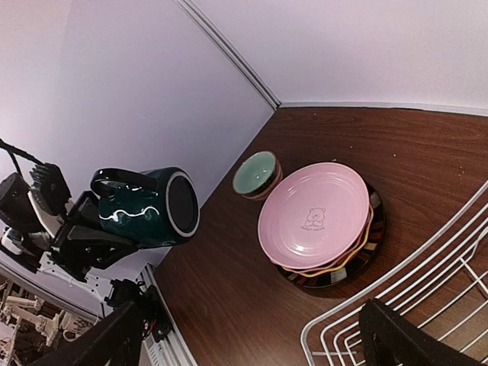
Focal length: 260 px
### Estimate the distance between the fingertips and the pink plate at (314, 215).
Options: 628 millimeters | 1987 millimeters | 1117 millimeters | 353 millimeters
353 millimeters

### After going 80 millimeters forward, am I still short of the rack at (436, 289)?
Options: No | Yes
Yes

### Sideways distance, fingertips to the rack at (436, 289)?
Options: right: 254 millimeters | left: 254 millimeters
right: 254 millimeters

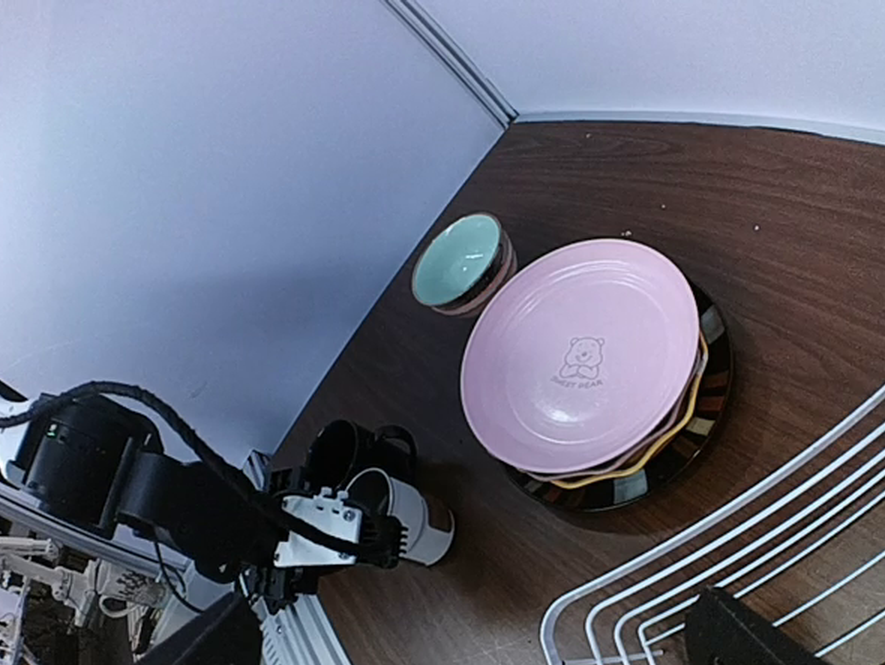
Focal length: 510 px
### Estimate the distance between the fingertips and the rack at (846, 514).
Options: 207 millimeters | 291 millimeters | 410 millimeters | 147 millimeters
291 millimeters

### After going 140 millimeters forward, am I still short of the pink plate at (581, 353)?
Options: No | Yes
Yes

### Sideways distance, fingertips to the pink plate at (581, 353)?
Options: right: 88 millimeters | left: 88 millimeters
right: 88 millimeters

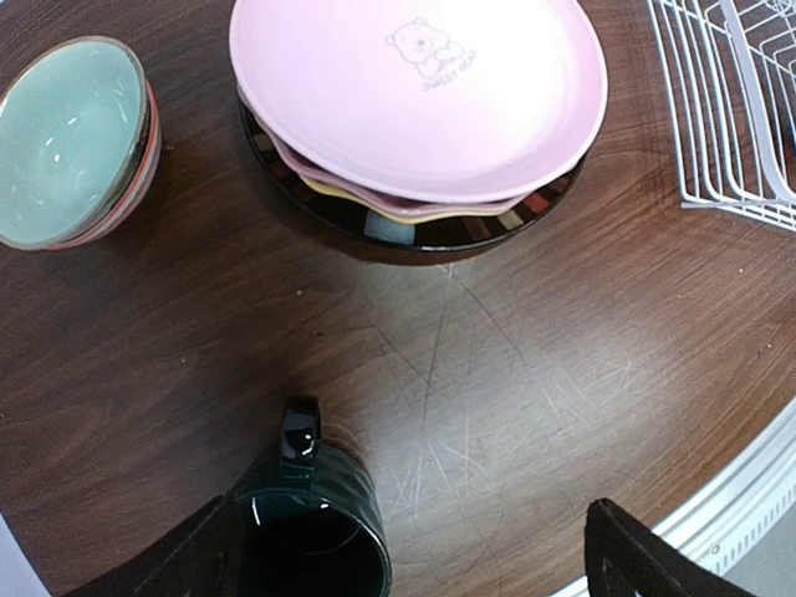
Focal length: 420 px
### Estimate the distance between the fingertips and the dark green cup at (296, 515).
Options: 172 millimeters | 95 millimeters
172 millimeters

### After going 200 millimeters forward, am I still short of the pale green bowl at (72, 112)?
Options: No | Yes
No

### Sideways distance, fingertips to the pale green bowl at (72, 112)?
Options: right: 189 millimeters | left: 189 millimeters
left: 189 millimeters

